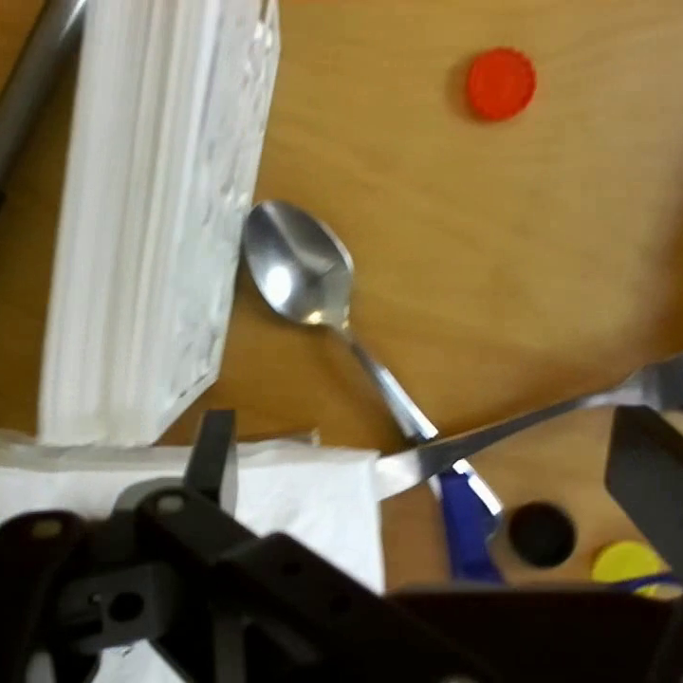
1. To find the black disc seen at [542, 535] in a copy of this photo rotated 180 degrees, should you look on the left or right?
left
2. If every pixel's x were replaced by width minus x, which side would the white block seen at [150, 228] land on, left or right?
right
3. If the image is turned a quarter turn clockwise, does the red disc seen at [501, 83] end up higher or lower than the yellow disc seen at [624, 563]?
higher
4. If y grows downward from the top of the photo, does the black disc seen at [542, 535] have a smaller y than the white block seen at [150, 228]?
no
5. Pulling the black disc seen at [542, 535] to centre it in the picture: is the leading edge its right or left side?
left
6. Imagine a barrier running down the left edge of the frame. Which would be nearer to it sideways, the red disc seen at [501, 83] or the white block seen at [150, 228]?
the white block
